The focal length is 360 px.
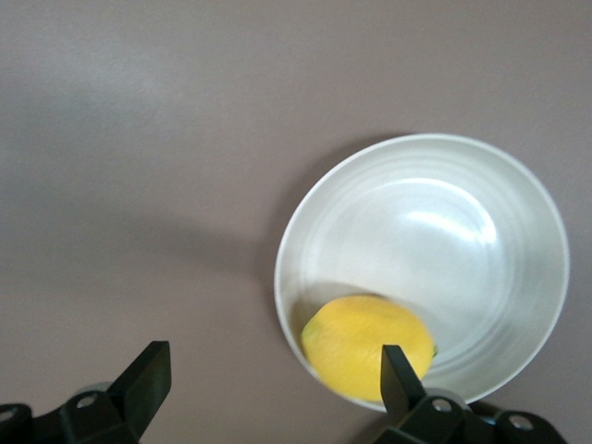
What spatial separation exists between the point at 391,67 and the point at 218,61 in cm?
11.7

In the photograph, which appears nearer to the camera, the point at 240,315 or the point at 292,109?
the point at 292,109

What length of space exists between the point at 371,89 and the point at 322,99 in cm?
3.4

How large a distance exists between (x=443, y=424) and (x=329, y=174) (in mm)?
158

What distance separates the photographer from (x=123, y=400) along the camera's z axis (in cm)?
11.3

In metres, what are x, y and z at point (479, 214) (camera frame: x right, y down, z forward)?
(0.128, -0.008, 0.253)

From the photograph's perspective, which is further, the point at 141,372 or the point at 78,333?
the point at 78,333

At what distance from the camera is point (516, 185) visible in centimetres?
23.7

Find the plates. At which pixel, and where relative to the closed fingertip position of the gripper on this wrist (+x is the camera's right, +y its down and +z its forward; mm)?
(518, 221), offset (164, -65, 84)

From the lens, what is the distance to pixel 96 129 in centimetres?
24.9

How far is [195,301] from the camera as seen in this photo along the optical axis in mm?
271

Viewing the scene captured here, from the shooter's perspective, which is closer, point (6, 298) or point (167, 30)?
point (167, 30)

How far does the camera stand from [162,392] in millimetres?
143

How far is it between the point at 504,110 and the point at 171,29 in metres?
0.233

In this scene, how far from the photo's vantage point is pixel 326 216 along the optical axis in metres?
0.248

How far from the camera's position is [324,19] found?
23.6cm

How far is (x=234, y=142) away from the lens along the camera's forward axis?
25.0 centimetres

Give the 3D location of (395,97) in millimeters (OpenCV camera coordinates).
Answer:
(66, -88, 245)

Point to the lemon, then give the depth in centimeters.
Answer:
(366, 345), 21.3 centimeters
